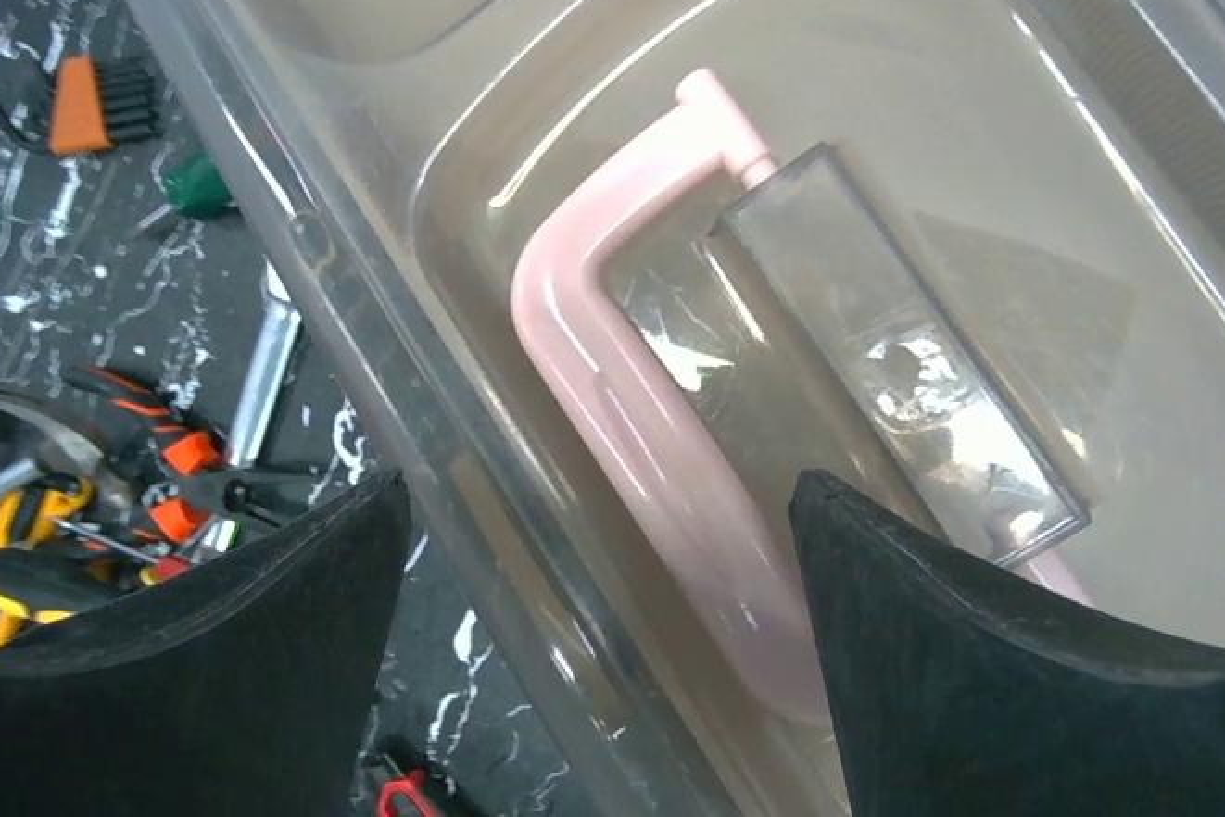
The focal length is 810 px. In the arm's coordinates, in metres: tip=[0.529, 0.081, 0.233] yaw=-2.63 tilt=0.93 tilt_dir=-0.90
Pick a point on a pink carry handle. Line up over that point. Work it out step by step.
Pink carry handle: pixel (610, 382)
Where the gripper would land: (604, 481)
Gap right in the picture ≈ 0.001 m
Gap up in the picture ≈ 0.019 m
Picture right, in the arm's axes = (cos(yaw), sin(yaw)) = (cos(-2.63), sin(-2.63)) = (-0.872, -0.490)
Picture up, in the arm's axes = (-sin(yaw), cos(yaw)) = (0.490, -0.872)
Move = gap right × picture right + gap up × picture up = 0.001 × (-0.872, -0.490) + 0.019 × (0.490, -0.872) = (0.008, -0.017) m
Target = tip + move = (0.529, 0.081) + (0.008, -0.017) = (0.537, 0.064) m
Distance to move = √(0.008² + (-0.017)²) = 0.019 m
Lined up already (within 0.02 m)? 0.019 < 0.02, so yes
